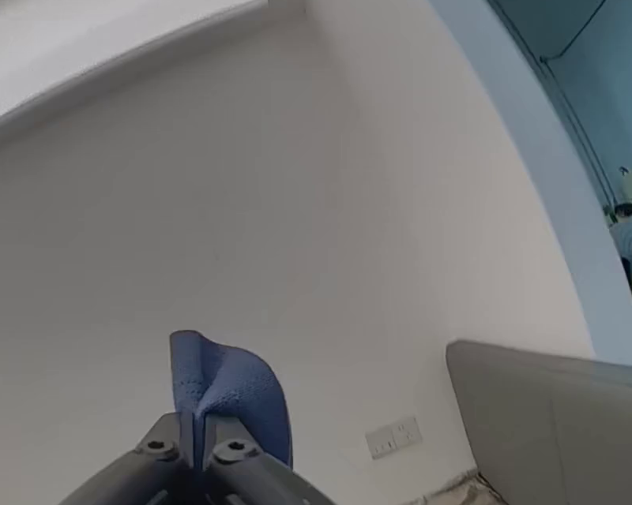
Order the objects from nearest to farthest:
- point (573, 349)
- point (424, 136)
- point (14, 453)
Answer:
point (573, 349), point (424, 136), point (14, 453)

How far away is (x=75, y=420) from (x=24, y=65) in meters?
1.51

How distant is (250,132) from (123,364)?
38.43 inches

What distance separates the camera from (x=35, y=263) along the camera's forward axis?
1523mm

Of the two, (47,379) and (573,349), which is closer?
(573,349)

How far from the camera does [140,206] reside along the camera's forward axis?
5.117ft

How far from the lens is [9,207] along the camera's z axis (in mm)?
1558

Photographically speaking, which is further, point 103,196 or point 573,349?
point 103,196

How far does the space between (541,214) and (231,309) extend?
1.07 m

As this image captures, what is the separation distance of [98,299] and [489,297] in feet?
4.27

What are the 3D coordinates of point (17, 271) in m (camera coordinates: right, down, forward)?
(-1.182, 0.094, 1.518)

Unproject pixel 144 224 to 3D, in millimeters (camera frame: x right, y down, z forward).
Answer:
(-624, -100, 1549)

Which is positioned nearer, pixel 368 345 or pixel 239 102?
pixel 368 345

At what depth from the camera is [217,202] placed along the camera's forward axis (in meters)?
1.56

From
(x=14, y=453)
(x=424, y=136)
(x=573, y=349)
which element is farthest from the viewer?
(x=14, y=453)

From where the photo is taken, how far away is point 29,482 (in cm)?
139.3

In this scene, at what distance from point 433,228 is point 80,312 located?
126.9 cm

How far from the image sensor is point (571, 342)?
0.73 meters

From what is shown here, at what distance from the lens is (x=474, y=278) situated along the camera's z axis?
1.14 m

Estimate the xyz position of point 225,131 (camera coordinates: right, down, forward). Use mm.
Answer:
(-328, -453, 1605)

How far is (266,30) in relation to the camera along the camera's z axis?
167.2 centimetres

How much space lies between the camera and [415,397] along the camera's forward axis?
57.76 inches

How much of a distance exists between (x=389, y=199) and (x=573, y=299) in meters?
0.93
